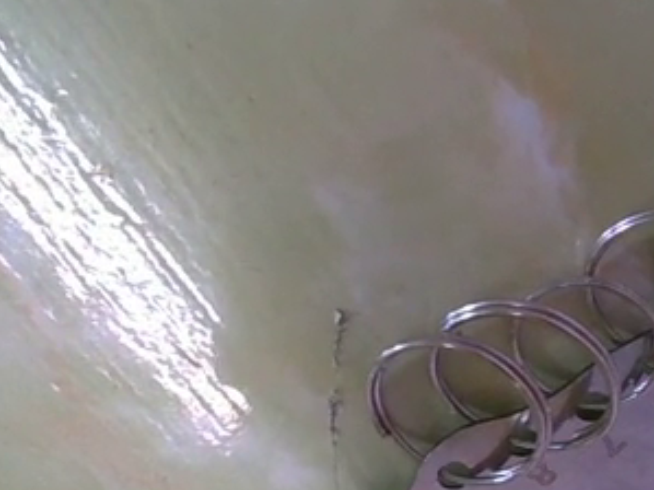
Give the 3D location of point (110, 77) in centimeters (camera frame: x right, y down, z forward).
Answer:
(-2.3, -1.8, 9.3)

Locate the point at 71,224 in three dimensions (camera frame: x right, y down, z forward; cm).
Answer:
(-2.9, -0.2, 10.0)

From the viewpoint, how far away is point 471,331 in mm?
103

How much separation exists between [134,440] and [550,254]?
2.31 inches

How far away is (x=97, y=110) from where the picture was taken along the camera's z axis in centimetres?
9.5

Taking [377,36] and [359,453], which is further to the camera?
[359,453]

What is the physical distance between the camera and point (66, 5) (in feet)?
0.296

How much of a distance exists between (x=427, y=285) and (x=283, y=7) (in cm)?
3.5

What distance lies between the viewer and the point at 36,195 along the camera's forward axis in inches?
3.91

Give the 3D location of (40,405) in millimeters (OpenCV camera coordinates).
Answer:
(-37, 21, 111)

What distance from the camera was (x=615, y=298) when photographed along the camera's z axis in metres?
0.100

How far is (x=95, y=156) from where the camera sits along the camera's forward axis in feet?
0.318

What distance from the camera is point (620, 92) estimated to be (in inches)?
3.54

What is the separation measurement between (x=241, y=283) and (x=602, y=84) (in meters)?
0.047

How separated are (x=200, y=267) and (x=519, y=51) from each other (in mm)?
44

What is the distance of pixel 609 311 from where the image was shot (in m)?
0.100

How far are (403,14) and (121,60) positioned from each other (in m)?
0.030

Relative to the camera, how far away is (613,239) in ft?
0.317
